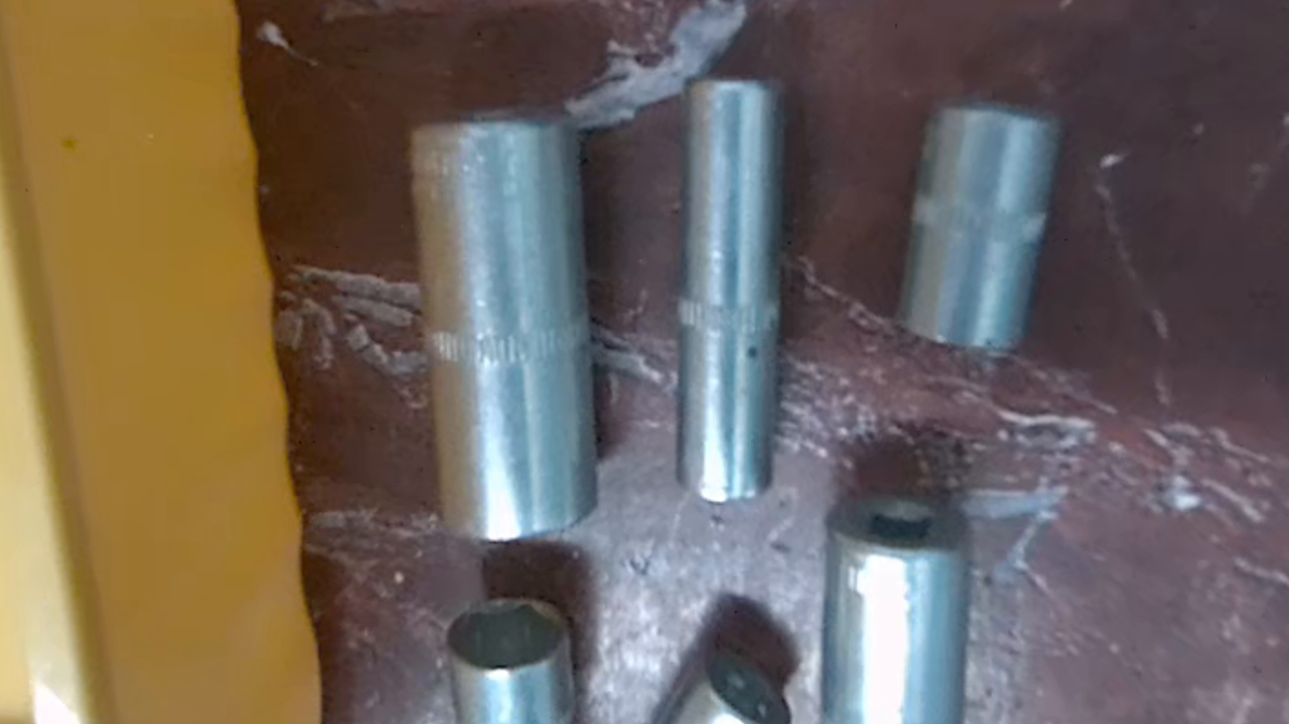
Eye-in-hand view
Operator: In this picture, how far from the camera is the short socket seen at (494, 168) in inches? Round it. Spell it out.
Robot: five inches
